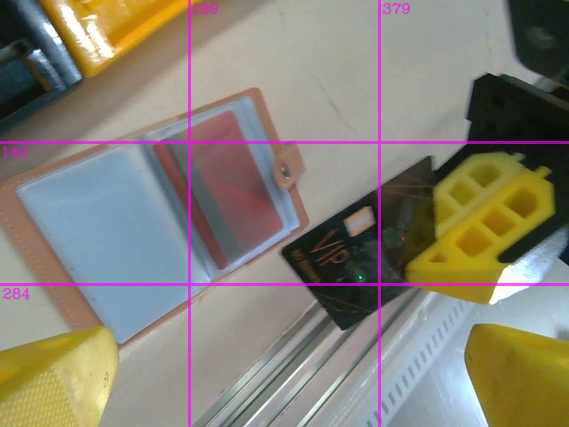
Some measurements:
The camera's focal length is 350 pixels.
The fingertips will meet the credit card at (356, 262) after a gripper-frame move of 2 cm right, 0 cm up and 4 cm forward.
